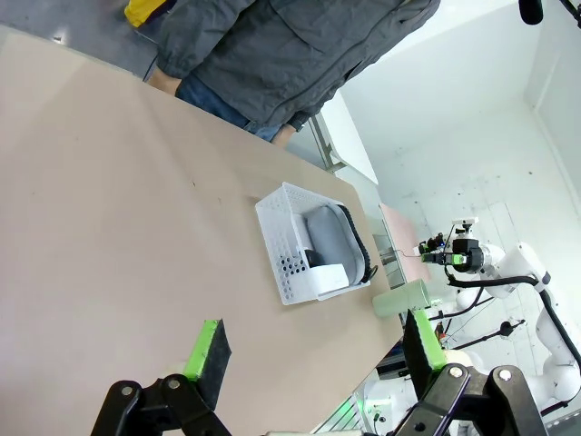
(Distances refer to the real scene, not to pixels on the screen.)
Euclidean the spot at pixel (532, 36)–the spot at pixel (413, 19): 2.43 m
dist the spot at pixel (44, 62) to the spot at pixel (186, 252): 0.33 m
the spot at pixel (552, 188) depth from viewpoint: 2.44 m
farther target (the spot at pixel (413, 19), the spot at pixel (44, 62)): the spot at pixel (413, 19)
